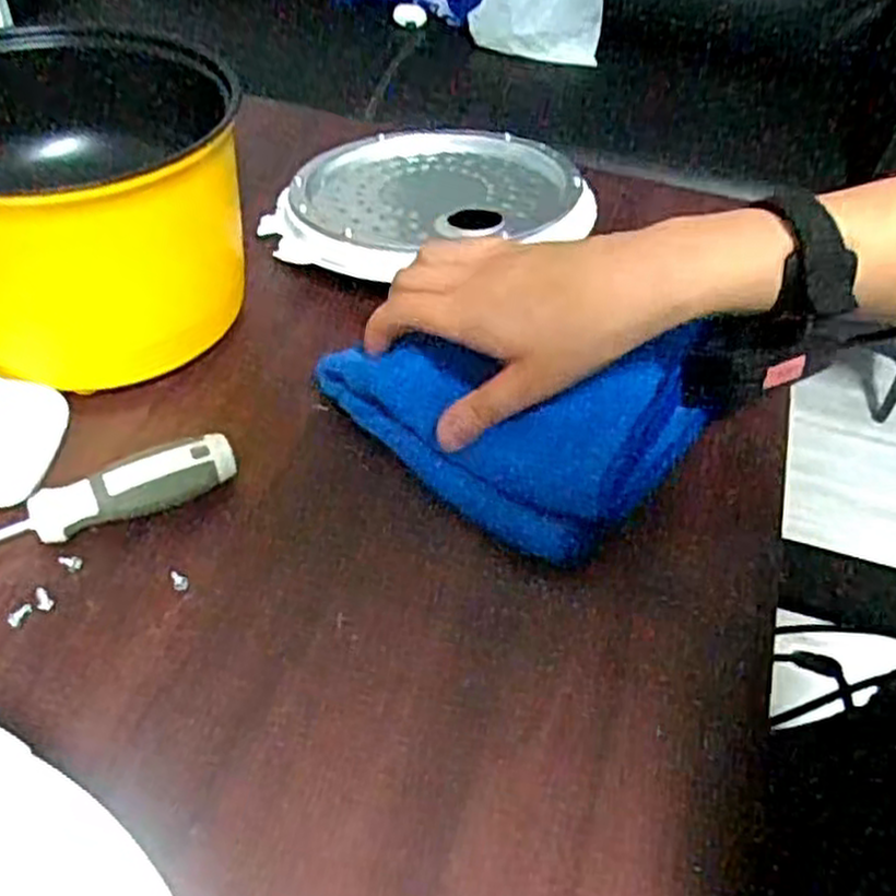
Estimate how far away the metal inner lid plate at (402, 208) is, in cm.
56.1
